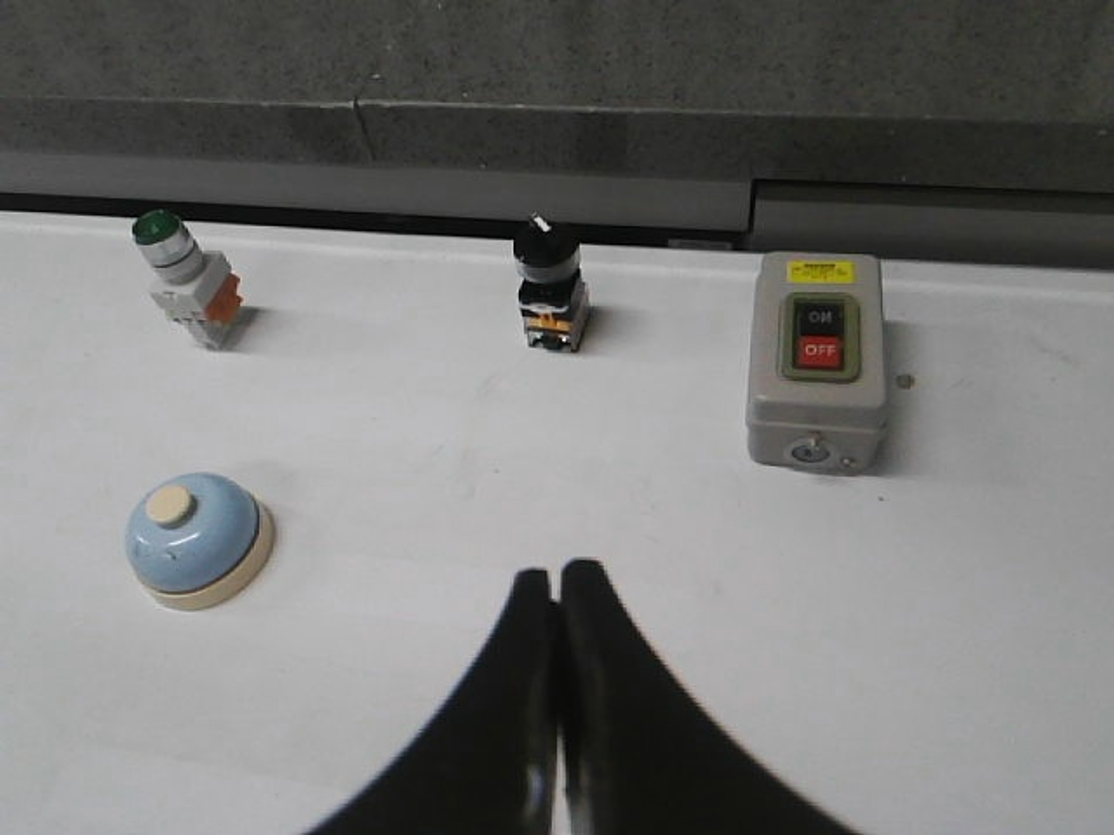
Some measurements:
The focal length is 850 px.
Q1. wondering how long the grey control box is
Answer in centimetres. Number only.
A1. 10.8

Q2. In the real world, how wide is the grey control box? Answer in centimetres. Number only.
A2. 5.7

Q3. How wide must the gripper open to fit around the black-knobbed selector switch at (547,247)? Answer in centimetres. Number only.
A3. 3.2

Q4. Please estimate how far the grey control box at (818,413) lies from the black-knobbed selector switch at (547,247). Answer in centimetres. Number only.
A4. 15.5

